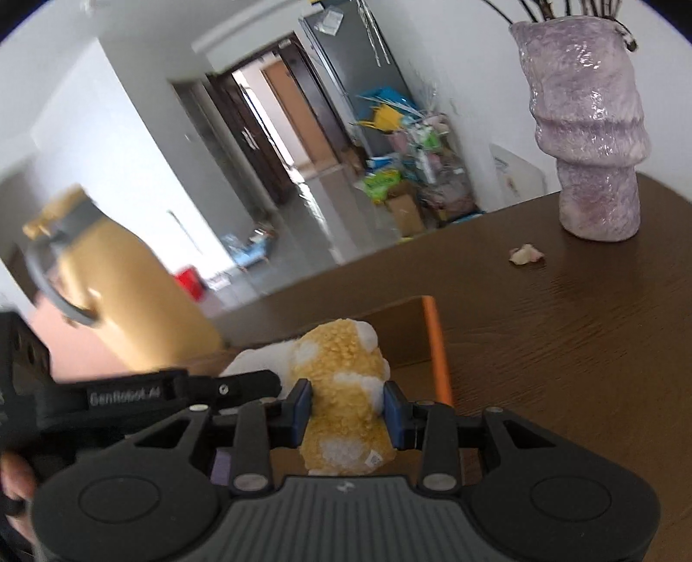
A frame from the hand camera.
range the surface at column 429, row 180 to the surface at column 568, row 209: 62 inches
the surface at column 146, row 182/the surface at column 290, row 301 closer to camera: the surface at column 290, row 301
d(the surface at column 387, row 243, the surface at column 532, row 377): 76 inches
